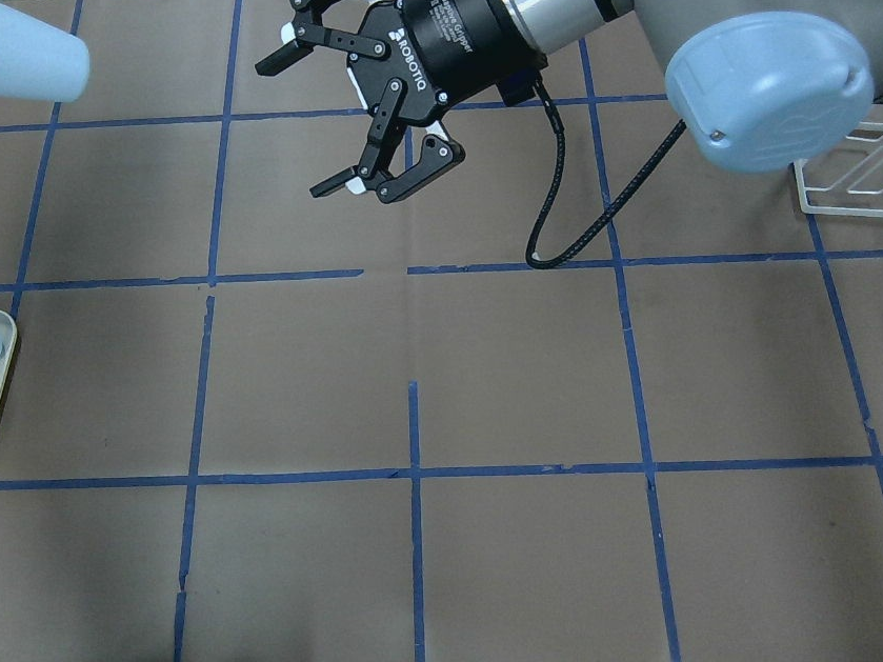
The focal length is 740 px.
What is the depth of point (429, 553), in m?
0.747
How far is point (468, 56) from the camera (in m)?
0.426
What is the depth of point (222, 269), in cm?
90.1
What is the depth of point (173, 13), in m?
1.082
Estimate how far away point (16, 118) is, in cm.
101.4
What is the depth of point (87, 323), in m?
0.875
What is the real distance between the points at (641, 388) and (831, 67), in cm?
55.5
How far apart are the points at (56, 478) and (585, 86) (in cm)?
80.7
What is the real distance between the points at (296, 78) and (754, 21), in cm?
78.0
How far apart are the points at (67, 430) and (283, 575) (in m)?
0.296
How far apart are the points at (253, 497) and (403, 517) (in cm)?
16.2
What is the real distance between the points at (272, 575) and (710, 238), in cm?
62.6
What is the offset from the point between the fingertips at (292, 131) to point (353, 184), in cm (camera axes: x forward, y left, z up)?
-1.9, -4.3, -4.0
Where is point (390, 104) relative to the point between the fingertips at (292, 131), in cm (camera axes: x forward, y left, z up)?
-4.9, -6.9, 0.6
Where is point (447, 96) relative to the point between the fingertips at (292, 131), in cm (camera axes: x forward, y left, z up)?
-6.0, -10.4, 0.9
